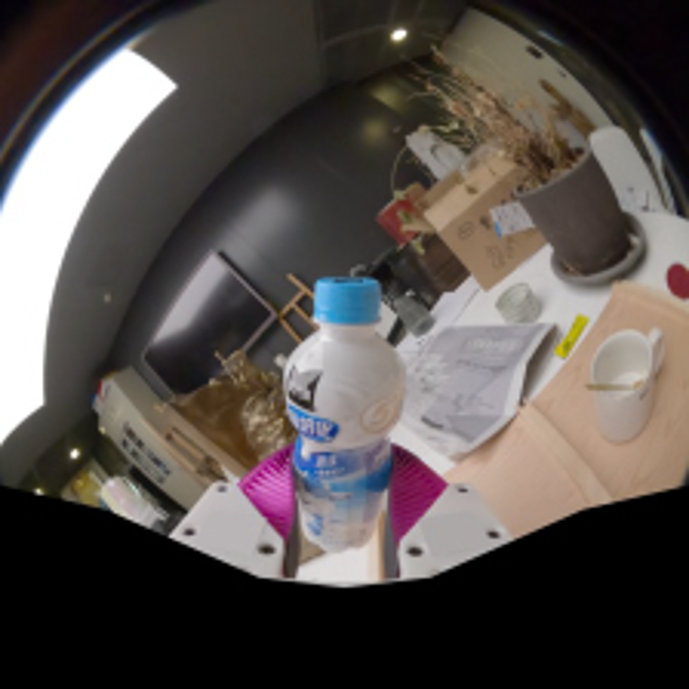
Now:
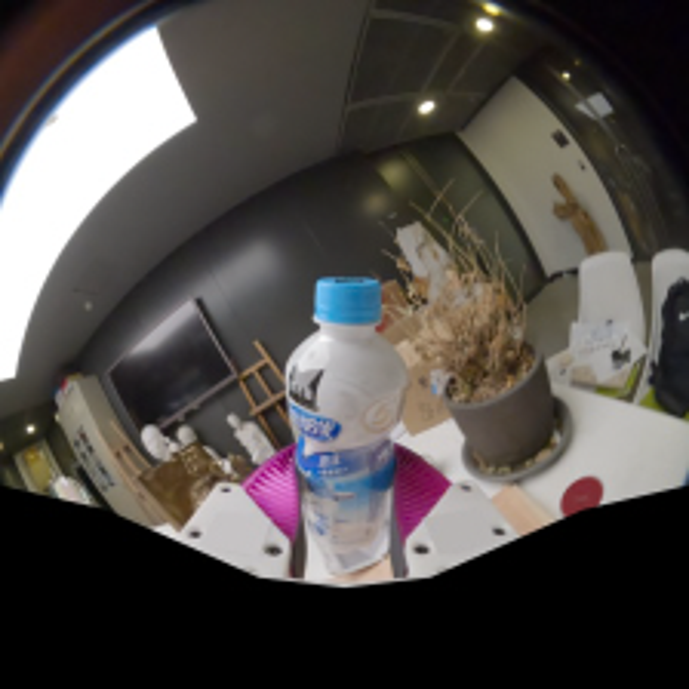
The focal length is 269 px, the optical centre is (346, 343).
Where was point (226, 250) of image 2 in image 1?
[237, 198]
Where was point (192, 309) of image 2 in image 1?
[216, 262]
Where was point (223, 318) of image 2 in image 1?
[250, 263]
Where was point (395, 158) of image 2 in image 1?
[384, 82]
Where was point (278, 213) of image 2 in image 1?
[281, 151]
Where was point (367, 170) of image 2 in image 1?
[362, 95]
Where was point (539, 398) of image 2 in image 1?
[604, 180]
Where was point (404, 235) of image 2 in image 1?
[414, 140]
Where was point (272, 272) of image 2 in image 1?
[290, 205]
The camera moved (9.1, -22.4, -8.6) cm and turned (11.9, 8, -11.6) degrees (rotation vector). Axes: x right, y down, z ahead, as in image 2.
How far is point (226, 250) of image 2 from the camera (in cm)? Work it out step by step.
Match in image 1: (237, 198)
Lens distortion: too large to triangulate
Estimated depth ≈ 233.5 cm
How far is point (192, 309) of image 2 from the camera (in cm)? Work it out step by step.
Match in image 1: (216, 262)
Lens distortion: too large to triangulate
Estimated depth ≈ 222.6 cm
